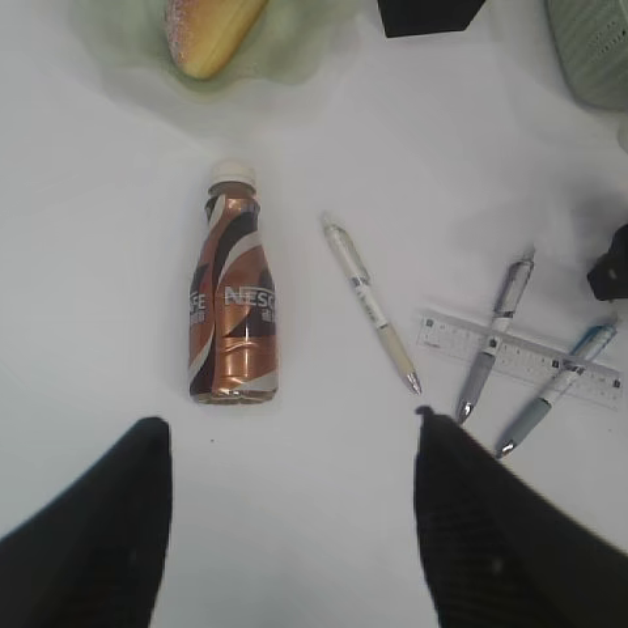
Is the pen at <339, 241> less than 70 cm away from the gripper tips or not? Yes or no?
Yes
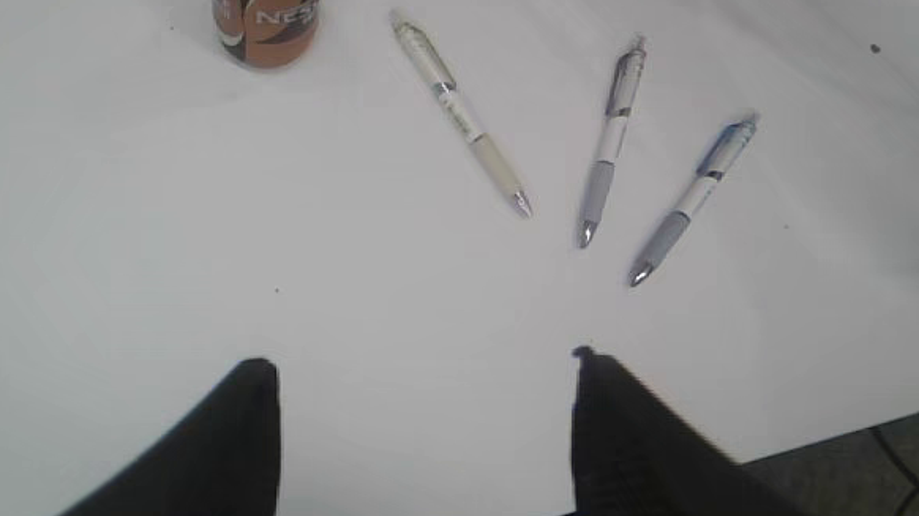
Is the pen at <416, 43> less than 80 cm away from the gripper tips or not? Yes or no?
Yes
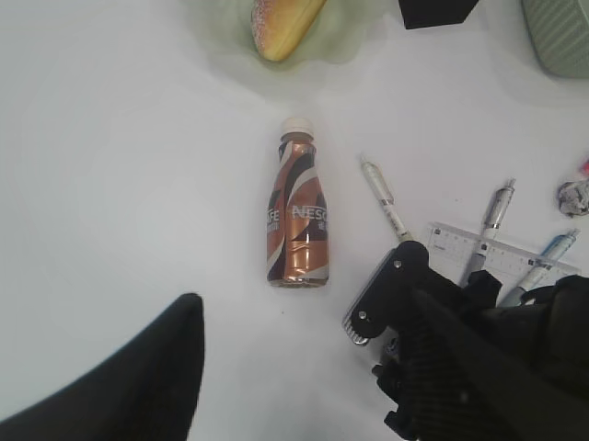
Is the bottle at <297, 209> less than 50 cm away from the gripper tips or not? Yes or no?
Yes
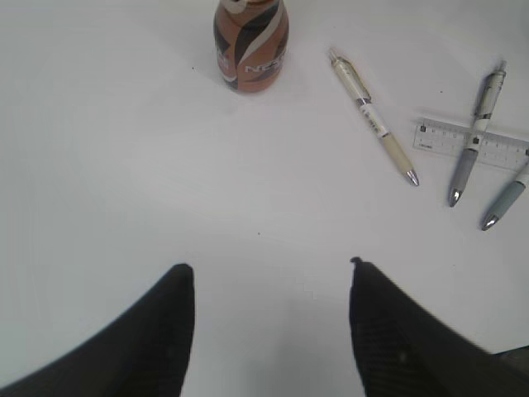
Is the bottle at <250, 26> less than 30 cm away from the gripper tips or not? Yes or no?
Yes
